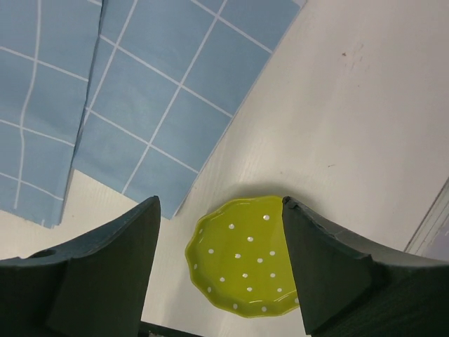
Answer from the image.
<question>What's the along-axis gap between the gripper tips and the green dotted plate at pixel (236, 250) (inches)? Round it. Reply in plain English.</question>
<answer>The along-axis distance from the fingertips to the green dotted plate works out to 3 inches.</answer>
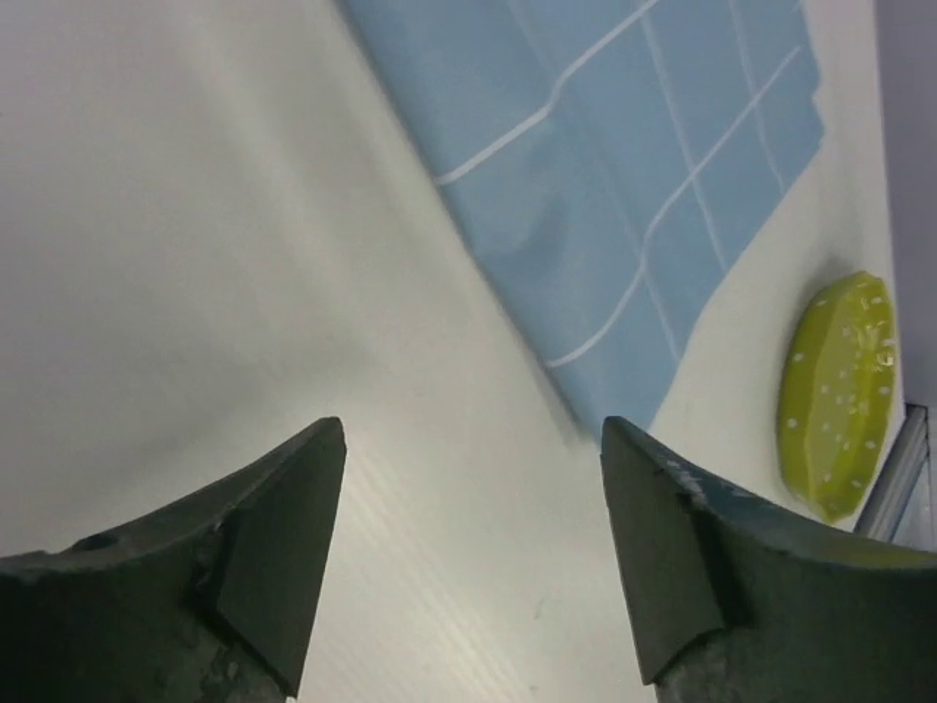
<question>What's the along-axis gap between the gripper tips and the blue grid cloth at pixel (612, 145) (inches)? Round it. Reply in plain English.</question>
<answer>The along-axis distance from the fingertips to the blue grid cloth works out to 6 inches.</answer>
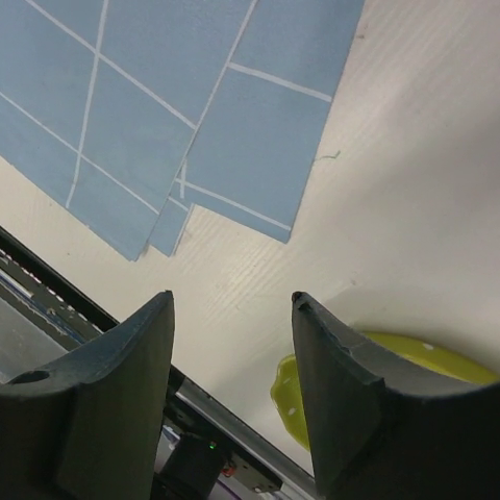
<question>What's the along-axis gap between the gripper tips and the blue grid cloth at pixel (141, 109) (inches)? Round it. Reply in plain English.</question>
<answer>The along-axis distance from the fingertips to the blue grid cloth works out to 6 inches.</answer>
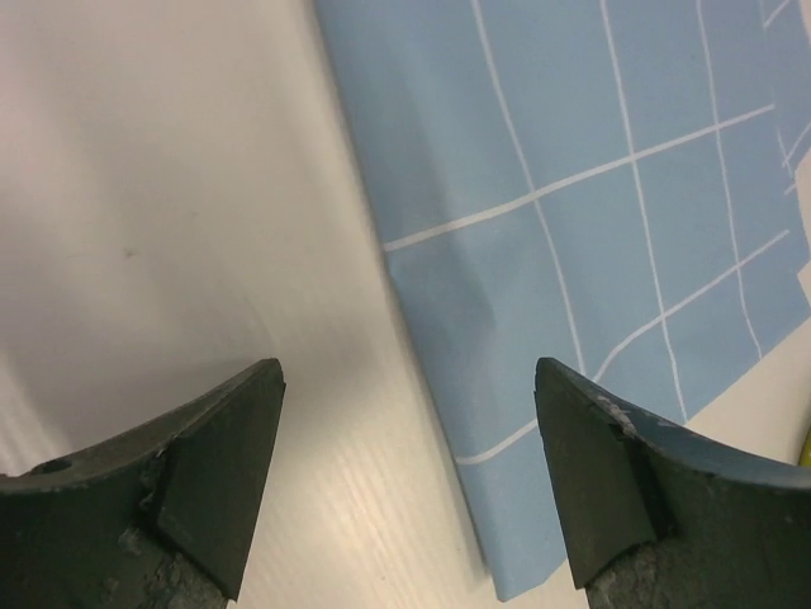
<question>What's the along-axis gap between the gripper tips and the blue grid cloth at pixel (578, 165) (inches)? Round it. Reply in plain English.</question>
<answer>The along-axis distance from the fingertips to the blue grid cloth works out to 4 inches.</answer>
